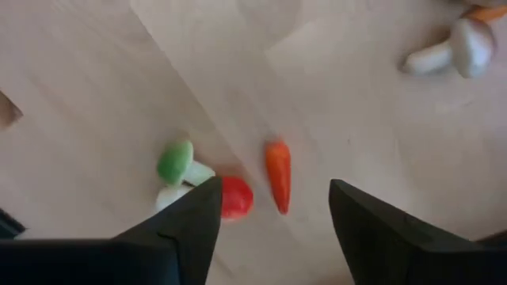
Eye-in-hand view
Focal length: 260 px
How far should the end effector advance along its axis to be level with the red pepper at (236, 192)? Answer: 41 millimeters.
Horizontal and vertical move so the jaws point at the red pepper at (236, 192)? Answer: Move 22 millimeters to the left and 28 millimeters down.
In gripper-forward terms, how far away is the carrot at (277, 149) from the tips? Answer: 52 millimeters ahead.
